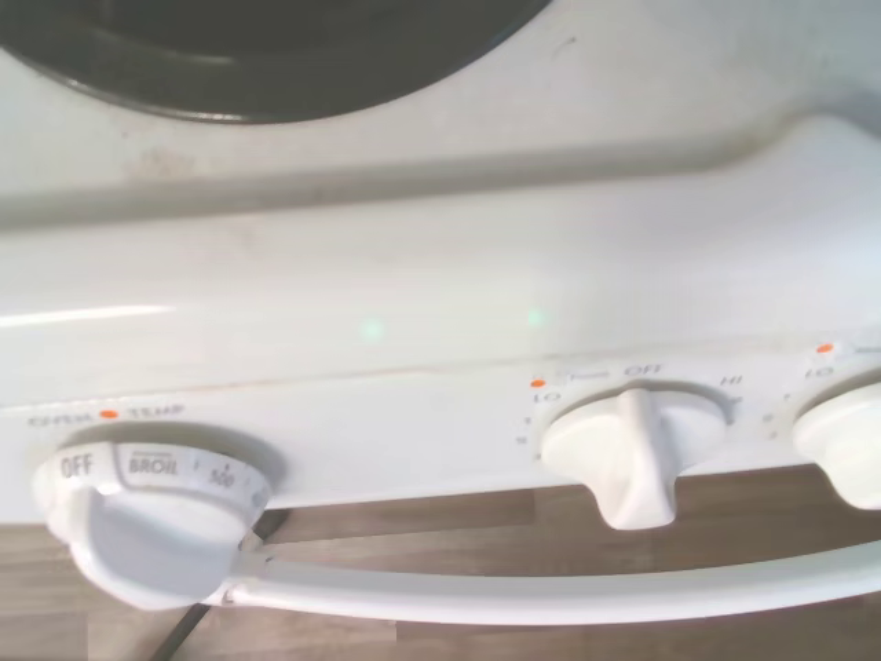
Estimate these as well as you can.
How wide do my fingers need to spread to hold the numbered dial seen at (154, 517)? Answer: about 38mm
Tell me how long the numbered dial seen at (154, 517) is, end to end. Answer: about 56mm
